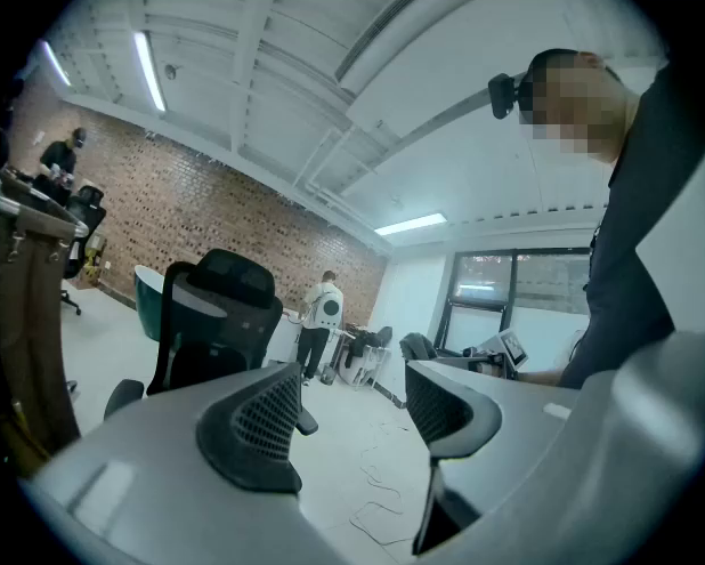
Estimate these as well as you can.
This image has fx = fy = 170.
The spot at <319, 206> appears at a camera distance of 108.2 in.
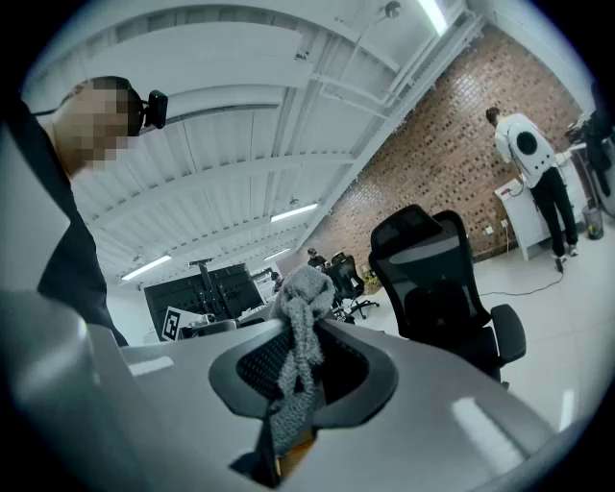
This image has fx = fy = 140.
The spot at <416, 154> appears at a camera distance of 67.9 in.
